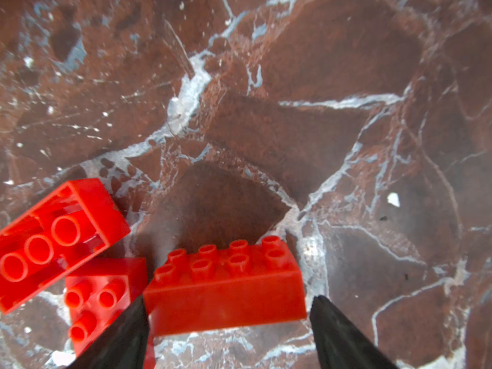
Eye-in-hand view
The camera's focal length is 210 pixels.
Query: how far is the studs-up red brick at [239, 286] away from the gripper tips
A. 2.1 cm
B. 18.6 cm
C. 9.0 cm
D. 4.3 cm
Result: A.
